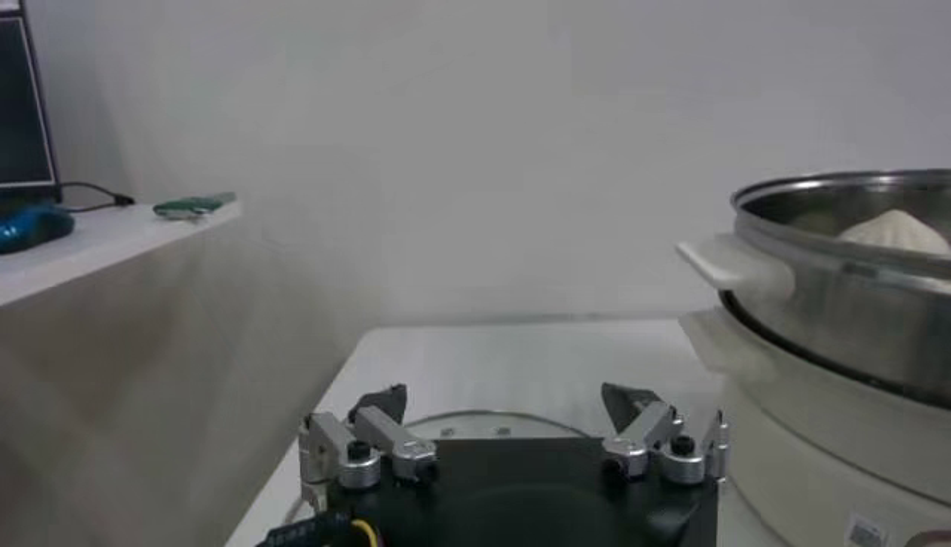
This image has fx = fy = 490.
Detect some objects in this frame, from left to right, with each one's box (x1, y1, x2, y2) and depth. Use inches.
- blue computer mouse: [0, 205, 74, 254], 15.9 in
- green packet: [153, 192, 236, 220], 19.6 in
- metal steamer basket: [678, 169, 951, 409], 9.3 in
- white steamed bun: [840, 210, 951, 256], 14.3 in

